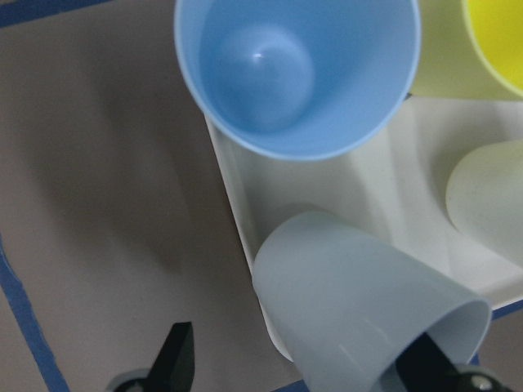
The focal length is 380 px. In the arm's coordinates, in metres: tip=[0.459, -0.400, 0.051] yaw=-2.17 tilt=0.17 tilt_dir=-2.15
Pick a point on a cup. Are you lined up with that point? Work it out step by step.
Cup: at (300, 79)
Where the gripper would land: (293, 333)
Gap right in the picture ≈ 0.015 m
Gap up in the picture ≈ 0.112 m
Picture right, in the arm's axes = (cos(yaw), sin(yaw)) = (cos(-2.17), sin(-2.17)) = (-0.564, -0.826)
Picture up, in the arm's axes = (-sin(yaw), cos(yaw)) = (0.826, -0.564)
Move = gap right × picture right + gap up × picture up = 0.015 × (-0.564, -0.826) + 0.112 × (0.826, -0.564) = (0.084, -0.076) m
New position = tip + move = (0.459, -0.400) + (0.084, -0.076) = (0.543, -0.476) m
Length of the move = √(0.084² + (-0.076)²) = 0.113 m
Lined up (within 0.02 m)? 0.113 ≥ 0.02, so no
